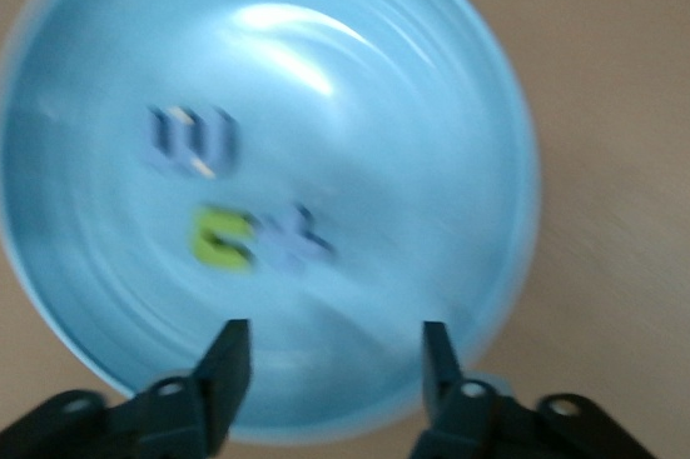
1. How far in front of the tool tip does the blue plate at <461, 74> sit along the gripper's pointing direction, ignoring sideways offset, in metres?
0.017 m
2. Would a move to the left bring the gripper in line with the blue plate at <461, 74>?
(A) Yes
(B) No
(B)
